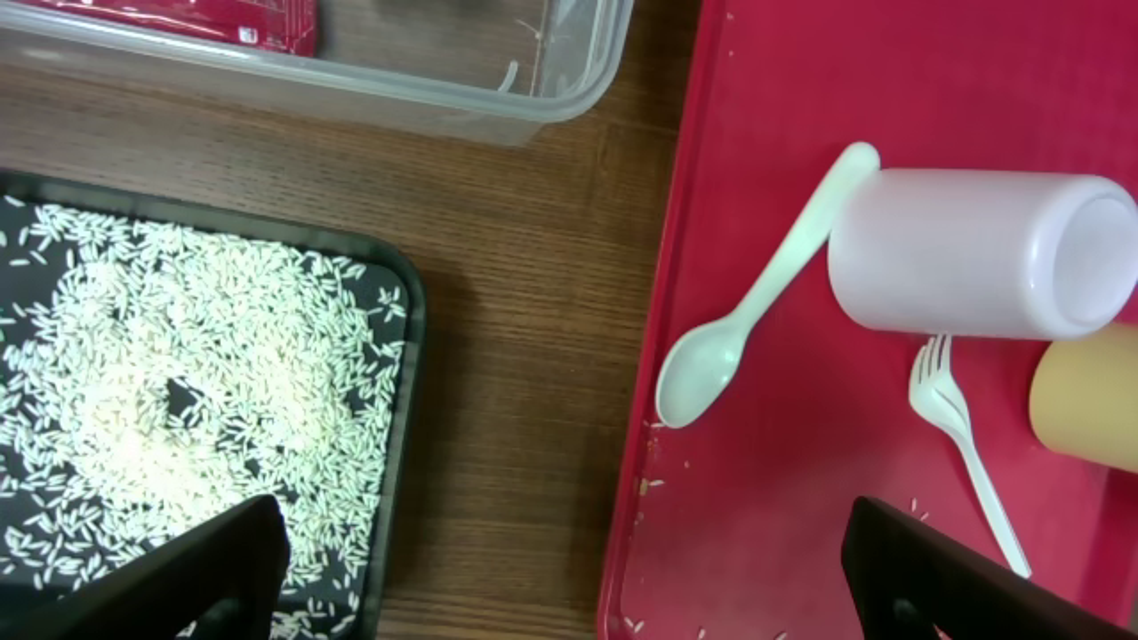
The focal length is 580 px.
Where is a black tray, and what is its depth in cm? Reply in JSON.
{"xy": [29, 187], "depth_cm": 21.0}
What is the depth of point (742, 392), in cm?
27.3
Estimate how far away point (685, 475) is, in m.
0.271
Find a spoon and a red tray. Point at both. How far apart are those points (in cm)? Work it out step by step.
Spoon: at (701, 363), depth ≈ 26.0 cm
Red tray: at (973, 82), depth ≈ 28.0 cm
Gap across the image ≈ 19.4 cm
Depth gap = 28.0 − 26.0 = 2.0 cm
Distance = √(gap across the image² + depth gap²) = √(19.4² + 2.0²) = 19.5 cm
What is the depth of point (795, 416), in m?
0.279
